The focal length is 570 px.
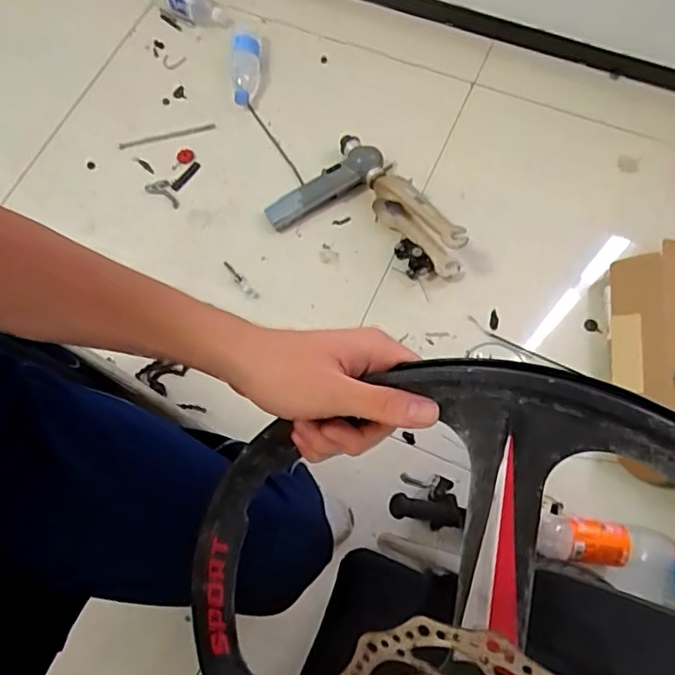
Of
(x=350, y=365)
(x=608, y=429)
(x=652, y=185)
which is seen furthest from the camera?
(x=652, y=185)

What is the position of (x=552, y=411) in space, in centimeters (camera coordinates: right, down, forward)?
(11.0, 3.8, 29.1)

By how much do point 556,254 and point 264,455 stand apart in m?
0.975

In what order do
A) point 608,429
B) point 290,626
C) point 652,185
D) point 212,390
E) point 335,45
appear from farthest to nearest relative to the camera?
1. point 335,45
2. point 652,185
3. point 212,390
4. point 290,626
5. point 608,429

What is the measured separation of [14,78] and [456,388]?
1255 mm

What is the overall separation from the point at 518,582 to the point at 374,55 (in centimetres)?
125.1

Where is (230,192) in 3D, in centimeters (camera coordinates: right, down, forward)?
(-22.2, -30.0, 117.4)

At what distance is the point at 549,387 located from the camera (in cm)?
27.9

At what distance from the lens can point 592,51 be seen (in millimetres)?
1219

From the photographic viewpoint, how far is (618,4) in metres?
1.118

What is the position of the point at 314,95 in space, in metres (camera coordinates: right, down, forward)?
(-0.051, -0.533, 1.251)

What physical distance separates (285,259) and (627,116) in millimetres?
784

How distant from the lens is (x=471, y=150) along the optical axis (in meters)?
1.225

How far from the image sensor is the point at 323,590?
3.074ft

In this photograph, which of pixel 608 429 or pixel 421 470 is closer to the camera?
pixel 608 429

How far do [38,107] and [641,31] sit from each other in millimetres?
1230

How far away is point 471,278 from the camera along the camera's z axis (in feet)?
3.675

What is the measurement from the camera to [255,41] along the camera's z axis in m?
1.223

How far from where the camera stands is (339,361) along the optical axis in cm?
32.2

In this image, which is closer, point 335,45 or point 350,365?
point 350,365

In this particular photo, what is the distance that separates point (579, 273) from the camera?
3.869 feet

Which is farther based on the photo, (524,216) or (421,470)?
(524,216)

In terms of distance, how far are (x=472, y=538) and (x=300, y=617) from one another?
2.365 feet
